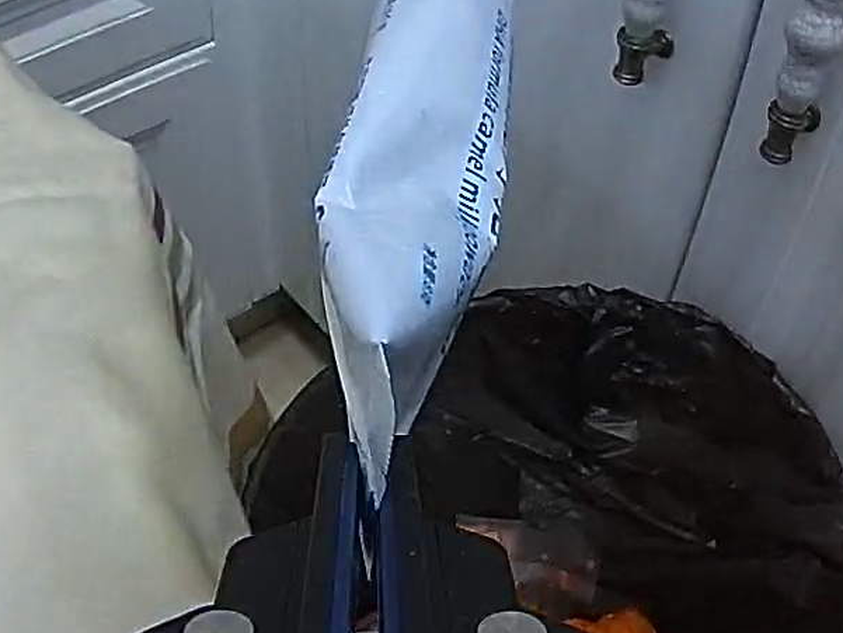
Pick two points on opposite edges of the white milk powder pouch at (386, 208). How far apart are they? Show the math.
Real span: about 2.8 cm
Edges: (318, 186), (497, 245)
Span in pixels = sqrt((497 - 318)^2 + (245 - 186)^2) = 188 px
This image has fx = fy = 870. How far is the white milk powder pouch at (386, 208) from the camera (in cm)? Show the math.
Depth = focal length * real span / span in pixels = 870 * 2.8 / 188 = 13.0 cm
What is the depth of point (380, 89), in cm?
14.1
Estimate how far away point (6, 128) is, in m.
0.25
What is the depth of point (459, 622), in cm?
8.4
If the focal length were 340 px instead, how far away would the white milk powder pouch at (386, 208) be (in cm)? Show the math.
Depth = focal length * real span / span in pixels = 340 * 2.8 / 188 = 5.1 cm
